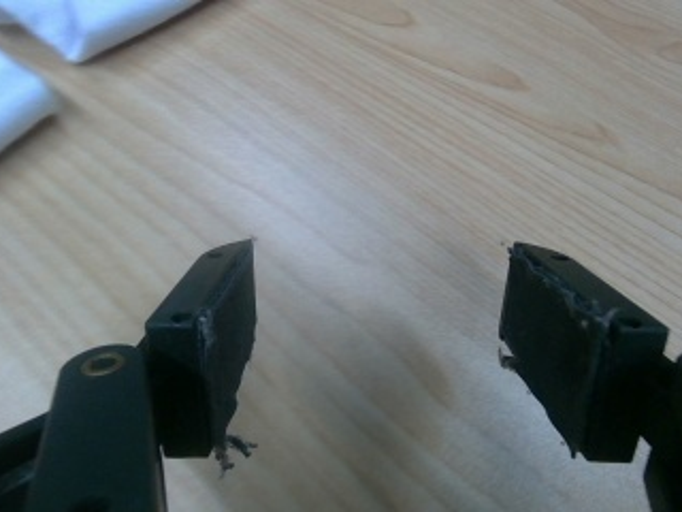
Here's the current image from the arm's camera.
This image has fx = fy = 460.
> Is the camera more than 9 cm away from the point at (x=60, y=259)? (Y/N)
Y
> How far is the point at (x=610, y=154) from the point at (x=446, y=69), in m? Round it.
roughly 0.07 m
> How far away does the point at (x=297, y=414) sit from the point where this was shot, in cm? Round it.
That's 12 cm.
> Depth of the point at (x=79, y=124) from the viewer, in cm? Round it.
Maybe 15 cm.
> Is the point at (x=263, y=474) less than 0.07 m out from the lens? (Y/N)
N
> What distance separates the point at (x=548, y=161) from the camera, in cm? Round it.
16 cm.
